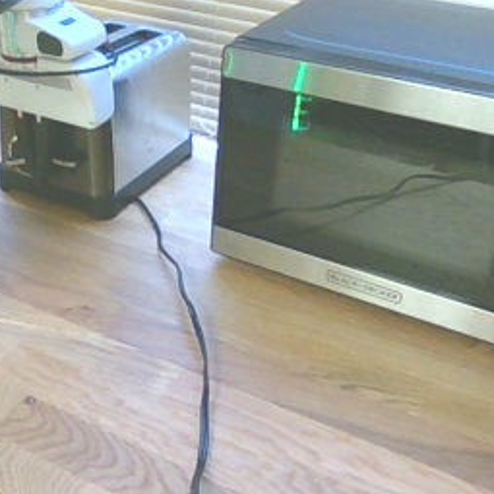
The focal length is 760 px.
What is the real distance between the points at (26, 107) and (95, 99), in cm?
10.7
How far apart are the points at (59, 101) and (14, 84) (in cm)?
6.3
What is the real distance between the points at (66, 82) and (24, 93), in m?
0.065
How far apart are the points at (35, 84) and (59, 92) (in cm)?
3.2
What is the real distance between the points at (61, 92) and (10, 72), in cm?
7.3
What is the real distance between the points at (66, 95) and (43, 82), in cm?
3.2
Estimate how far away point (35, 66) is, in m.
0.815
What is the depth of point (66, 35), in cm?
75.7
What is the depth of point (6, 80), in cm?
84.6
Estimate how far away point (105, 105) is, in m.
0.792
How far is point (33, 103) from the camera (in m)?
0.838
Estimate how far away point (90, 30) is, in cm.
77.3
